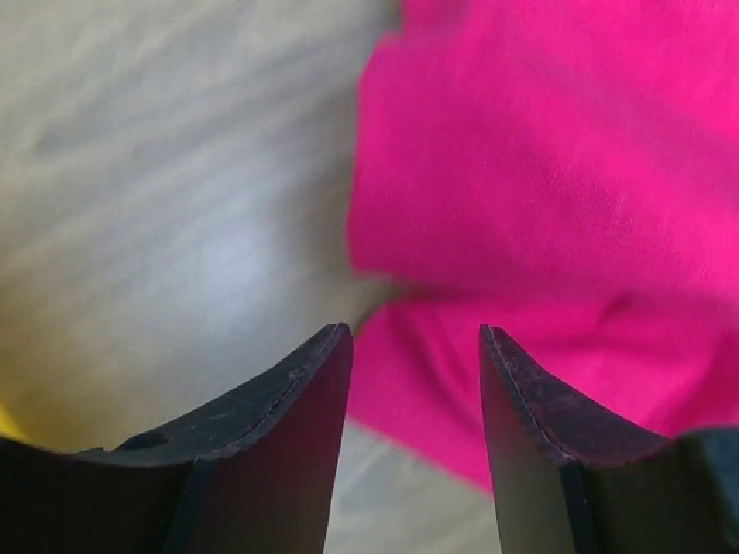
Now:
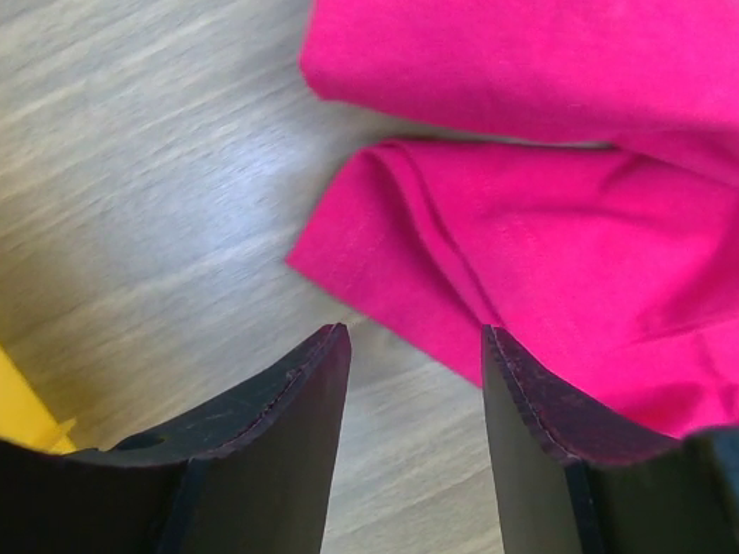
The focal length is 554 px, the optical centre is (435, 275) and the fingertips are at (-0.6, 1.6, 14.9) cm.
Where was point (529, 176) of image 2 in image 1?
[537, 318]
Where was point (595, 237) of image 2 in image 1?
[595, 368]
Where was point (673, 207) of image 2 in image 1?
[664, 339]
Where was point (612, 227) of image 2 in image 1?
[610, 359]
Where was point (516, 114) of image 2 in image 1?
[529, 279]
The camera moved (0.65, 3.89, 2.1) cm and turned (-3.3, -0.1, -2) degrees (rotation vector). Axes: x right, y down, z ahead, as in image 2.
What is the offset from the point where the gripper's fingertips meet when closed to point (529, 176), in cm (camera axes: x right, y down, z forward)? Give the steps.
Same point in image 1: (537, 318)
Lens distortion: small
Without the rotation = (537, 318) rotated by (3.3, 0.1, 2) degrees = (537, 290)
Parallax in y = 290 − 176 = 114 px
Pixels from centre = 290 − 275 = 15 px
Depth = (focal length × move down − pixels from centre × move ahead) ÷ parallax = (554 × 3.89 − 15 × 2.1) ÷ 114 = (2155.06 − 31.5) ÷ 114 = 2123.56 ÷ 114 = 18.6 cm
Right of the camera = (x − centre x) × depth ÷ focal length = (529 − 435) × 18.6 ÷ 554 = 3.2 cm
Down from the camera = (y − centre y) × depth ÷ focal length = (176 − 275) × 18.6 ÷ 554 = -3.3 cm
Offset = (right, down, depth) − fingertips = (3.2, -3.3, 18.6) − (-0.6, 1.6, 14.9) = (3.8, -4.9, 3.7) cm
Between the fingers? no
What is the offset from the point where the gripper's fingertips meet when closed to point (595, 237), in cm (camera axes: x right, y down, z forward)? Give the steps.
Same point in image 1: (595, 368)
Lens distortion: small
Without the rotation = (595, 368) rotated by (3.3, 0.1, 2) degrees = (592, 341)
Parallax in y = 341 − 237 = 104 px
Pixels from centre = 341 − 275 = 66 px
Depth = (focal length × move down − pixels from centre × move ahead) ÷ parallax = (554 × 3.89 − 66 × 2.1) ÷ 104 = (2155.06 − 138.6) ÷ 104 = 2016.46 ÷ 104 = 19.4 cm
Right of the camera = (x − centre x) × depth ÷ focal length = (595 − 435) × 19.4 ÷ 554 = 5.6 cm
Down from the camera = (y − centre y) × depth ÷ focal length = (237 − 275) × 19.4 ÷ 554 = -1.3 cm
Offset = (right, down, depth) − fingertips = (5.6, -1.3, 19.4) − (-0.6, 1.6, 14.9) = (6.2, -2.9, 4.5) cm
Between the fingers? no
